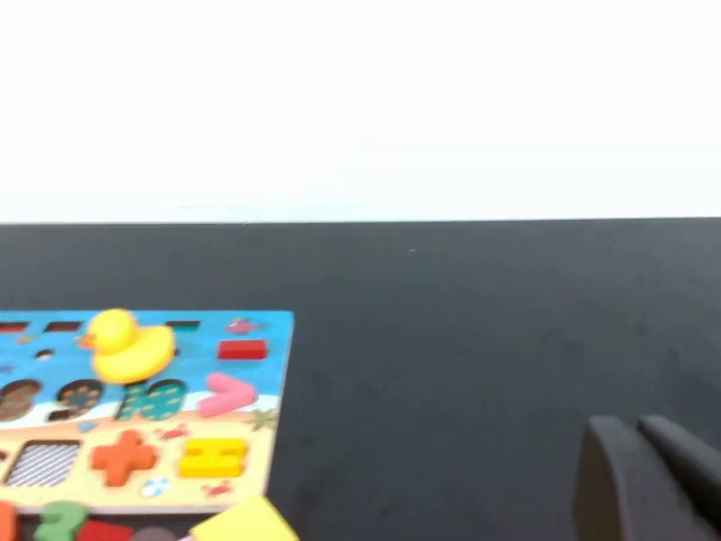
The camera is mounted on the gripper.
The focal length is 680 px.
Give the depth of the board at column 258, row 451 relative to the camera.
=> 39.0 centimeters
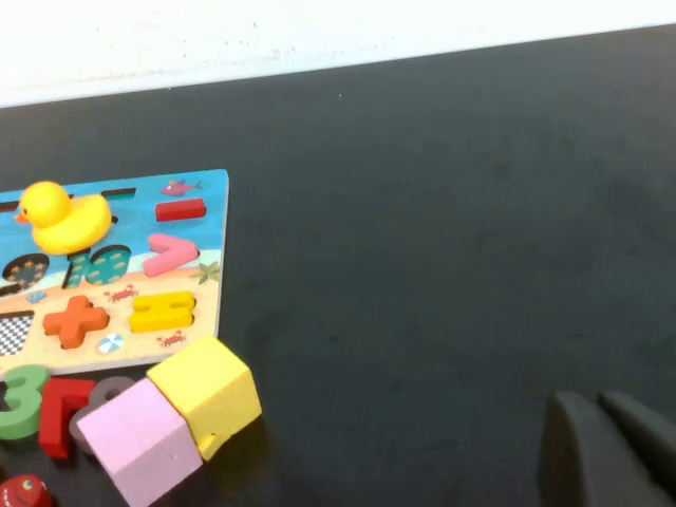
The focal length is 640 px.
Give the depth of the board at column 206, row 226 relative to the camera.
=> 43.7 centimeters
